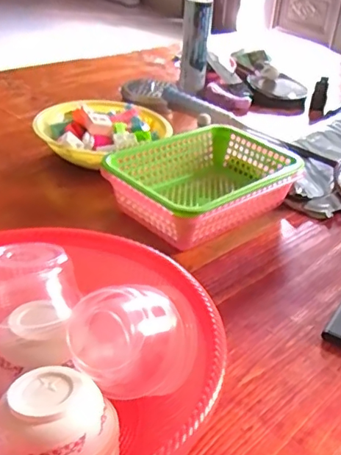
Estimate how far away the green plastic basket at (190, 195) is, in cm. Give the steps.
Edges: (122, 210), (301, 158)
Physical span ≈ 31.6 cm
Apparent span = √((301 - 122)² + (210 - 158)²) = 186 px
Focal length ≈ 520 px
Depth = focal length × physical span / apparent span = 520 × 31.6 / 186 = 88.3 cm
